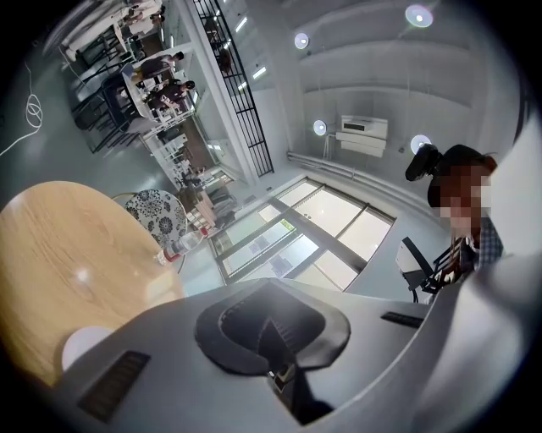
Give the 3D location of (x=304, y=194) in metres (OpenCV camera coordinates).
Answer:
(1.144, -0.668, 3.951)

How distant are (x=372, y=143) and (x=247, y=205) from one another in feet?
12.838

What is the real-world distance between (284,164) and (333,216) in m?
2.938

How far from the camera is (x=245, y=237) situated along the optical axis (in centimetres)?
340.2

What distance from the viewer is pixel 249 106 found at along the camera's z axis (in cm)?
330.5

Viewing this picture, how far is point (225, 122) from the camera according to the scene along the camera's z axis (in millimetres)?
3145

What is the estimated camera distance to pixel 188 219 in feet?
8.553

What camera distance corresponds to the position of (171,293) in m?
0.326

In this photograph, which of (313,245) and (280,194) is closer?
(313,245)

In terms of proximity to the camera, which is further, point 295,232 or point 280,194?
point 280,194

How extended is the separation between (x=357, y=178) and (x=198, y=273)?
16.307 ft

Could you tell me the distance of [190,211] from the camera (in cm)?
250.7

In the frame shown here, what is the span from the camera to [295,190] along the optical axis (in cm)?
418.2

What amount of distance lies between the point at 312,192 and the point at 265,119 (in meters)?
2.940

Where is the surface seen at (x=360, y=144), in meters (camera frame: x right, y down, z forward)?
(2.559, -2.005, 2.835)

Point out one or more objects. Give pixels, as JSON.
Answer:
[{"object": "plate", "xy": [80, 348]}]

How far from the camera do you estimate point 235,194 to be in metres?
4.338

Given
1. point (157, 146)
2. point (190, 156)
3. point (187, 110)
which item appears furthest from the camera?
point (190, 156)
